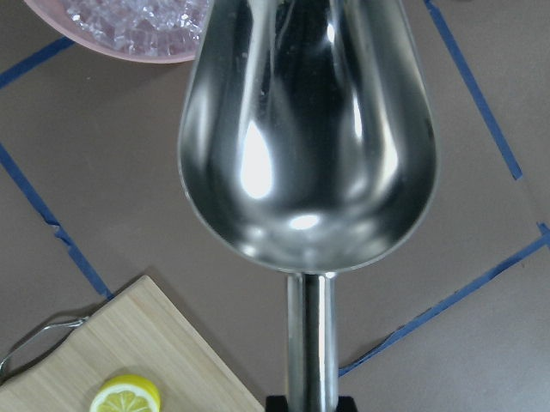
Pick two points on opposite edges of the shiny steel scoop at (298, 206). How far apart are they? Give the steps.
True size: about 7.4 cm
Endpoints: (194, 206), (425, 206)
Size in pixels = 425 - 194 = 231 px
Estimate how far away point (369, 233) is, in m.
0.12
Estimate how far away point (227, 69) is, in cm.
11.9
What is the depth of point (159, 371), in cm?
36.3
